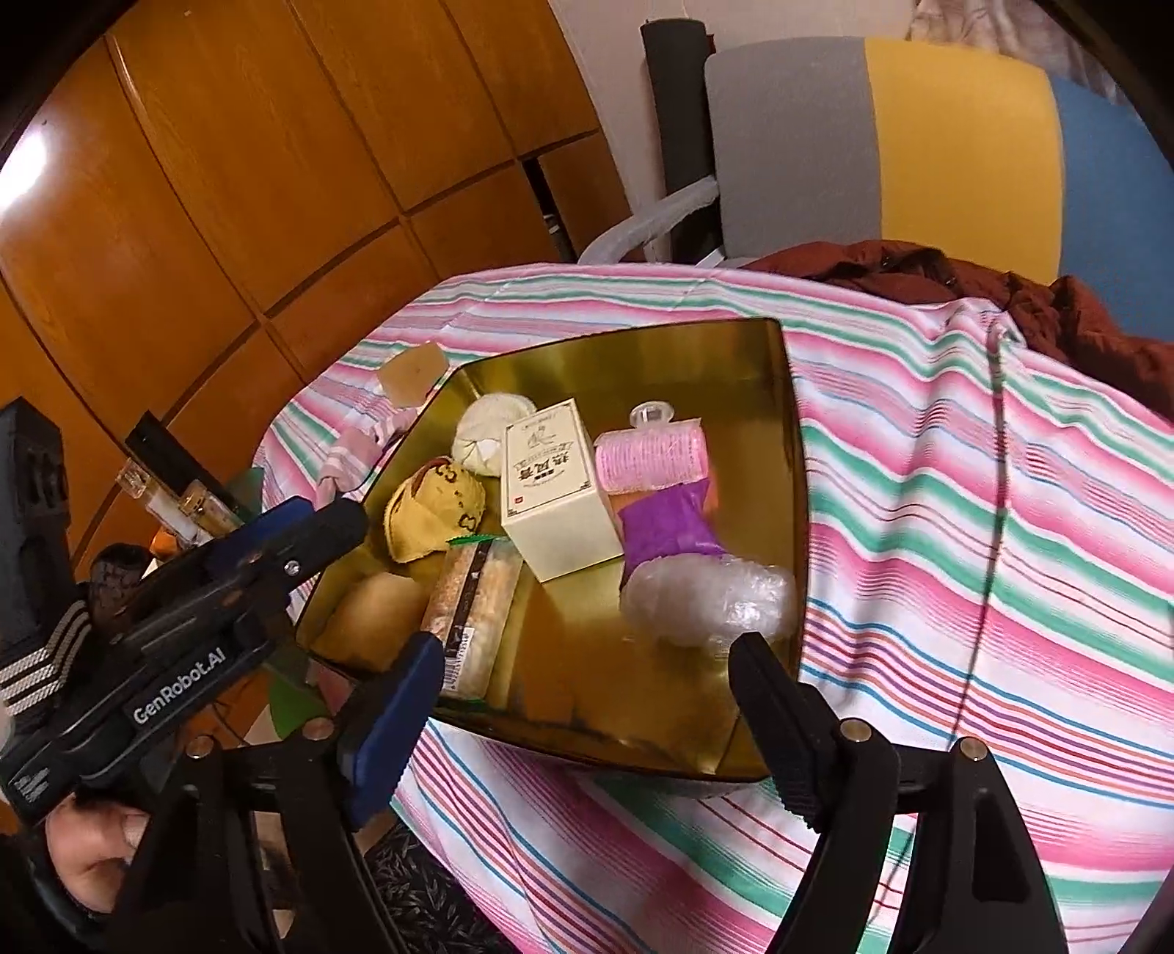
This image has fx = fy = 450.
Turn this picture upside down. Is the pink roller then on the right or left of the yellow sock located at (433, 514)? left
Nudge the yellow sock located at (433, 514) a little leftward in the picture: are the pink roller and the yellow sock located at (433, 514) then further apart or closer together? further apart
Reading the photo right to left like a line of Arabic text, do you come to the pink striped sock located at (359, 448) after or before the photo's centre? after
